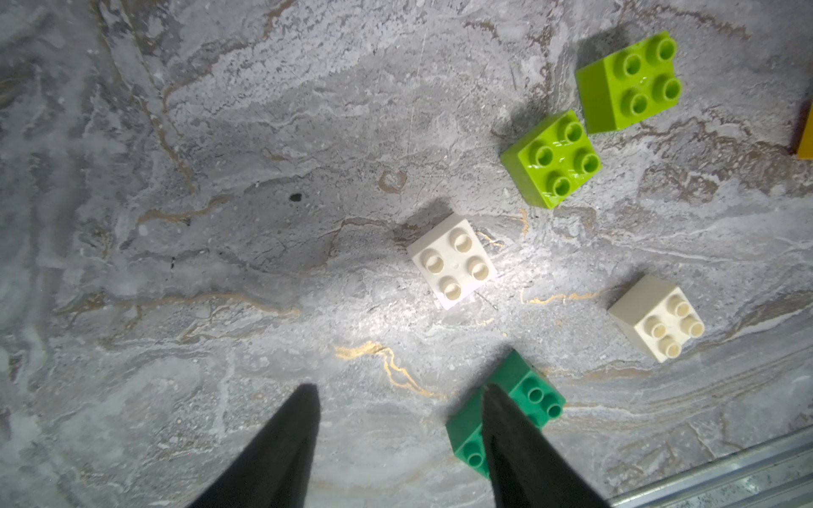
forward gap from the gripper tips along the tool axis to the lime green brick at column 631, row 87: 84 mm
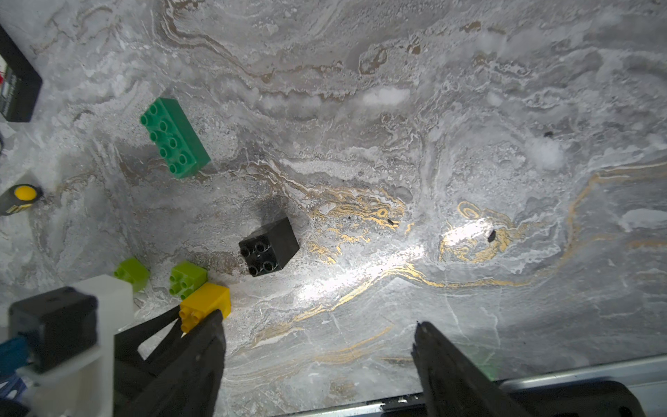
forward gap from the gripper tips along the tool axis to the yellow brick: 115 mm
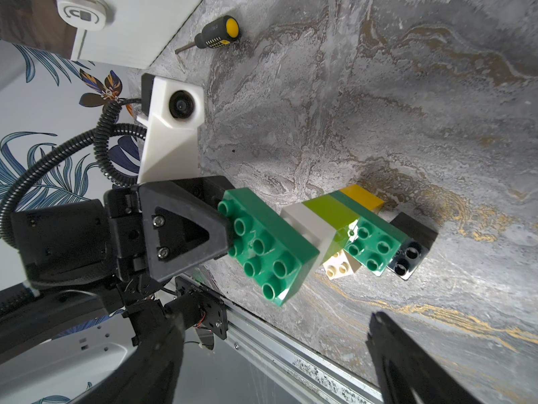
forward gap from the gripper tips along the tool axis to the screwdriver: 276 mm
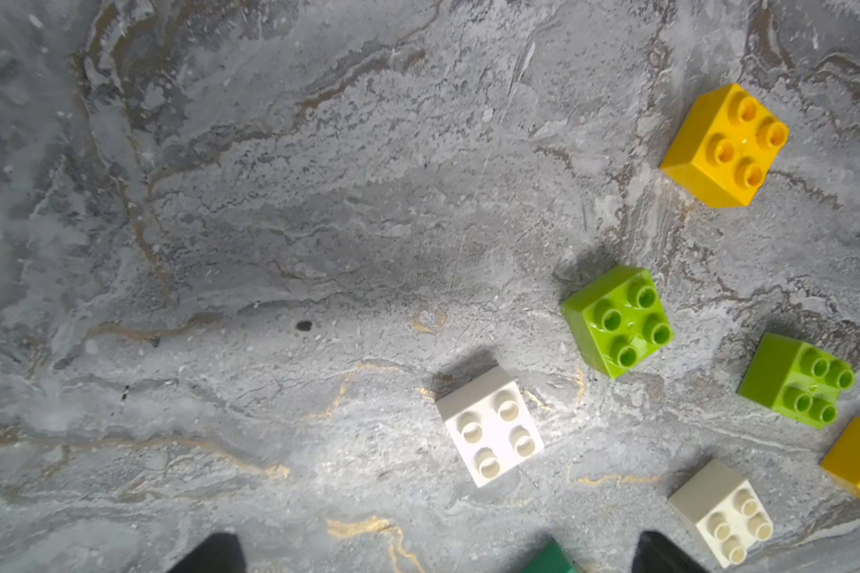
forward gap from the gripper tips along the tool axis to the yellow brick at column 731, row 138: 111 mm
